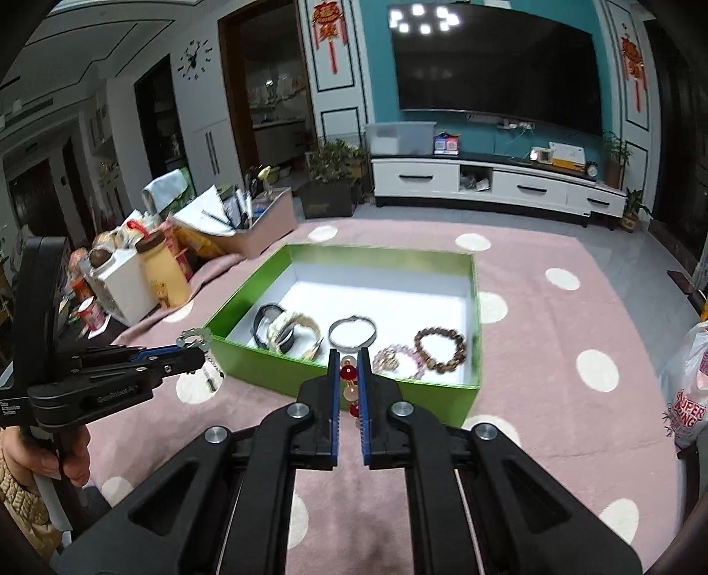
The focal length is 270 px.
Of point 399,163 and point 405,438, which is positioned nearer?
point 405,438

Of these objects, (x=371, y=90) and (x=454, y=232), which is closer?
(x=454, y=232)

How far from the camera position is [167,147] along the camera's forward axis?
2.934 m

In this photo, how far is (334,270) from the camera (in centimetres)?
40.6

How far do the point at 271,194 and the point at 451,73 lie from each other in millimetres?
1768

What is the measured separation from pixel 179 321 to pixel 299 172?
3.490m

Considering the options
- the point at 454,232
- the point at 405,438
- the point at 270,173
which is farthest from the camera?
the point at 270,173

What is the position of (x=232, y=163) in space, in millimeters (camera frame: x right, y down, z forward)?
(-1205, -1258, 2391)

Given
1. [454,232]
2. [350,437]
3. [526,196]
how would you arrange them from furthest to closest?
[526,196] > [454,232] > [350,437]

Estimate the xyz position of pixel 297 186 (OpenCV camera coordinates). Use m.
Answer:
(-0.586, -1.122, 2.852)

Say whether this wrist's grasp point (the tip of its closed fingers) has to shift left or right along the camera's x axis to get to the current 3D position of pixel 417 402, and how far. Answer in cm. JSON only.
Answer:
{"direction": "right", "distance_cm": 5.3}

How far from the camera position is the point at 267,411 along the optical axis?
0.254m

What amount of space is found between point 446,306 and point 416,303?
0.140 feet

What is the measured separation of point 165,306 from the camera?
422mm

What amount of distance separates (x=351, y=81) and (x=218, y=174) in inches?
66.83

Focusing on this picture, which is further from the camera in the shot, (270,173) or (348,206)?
(270,173)

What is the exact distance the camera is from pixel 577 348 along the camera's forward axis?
0.252m

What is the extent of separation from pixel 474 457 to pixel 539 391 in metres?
0.248

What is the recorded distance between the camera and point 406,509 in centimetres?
16.0

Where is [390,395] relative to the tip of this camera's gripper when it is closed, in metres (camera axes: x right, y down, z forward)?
(0.012, -0.001, -0.045)

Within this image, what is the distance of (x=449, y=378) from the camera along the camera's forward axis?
25.9cm

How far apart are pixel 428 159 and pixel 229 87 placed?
2.011m

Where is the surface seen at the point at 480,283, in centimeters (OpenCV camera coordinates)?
(20.1, -0.6, 38.7)

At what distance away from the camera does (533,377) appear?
23.9cm

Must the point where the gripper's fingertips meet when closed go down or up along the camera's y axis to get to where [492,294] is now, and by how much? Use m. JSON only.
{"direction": "up", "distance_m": 0.025}

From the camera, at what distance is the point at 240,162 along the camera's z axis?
2368 millimetres

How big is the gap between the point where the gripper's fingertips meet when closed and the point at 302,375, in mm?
115
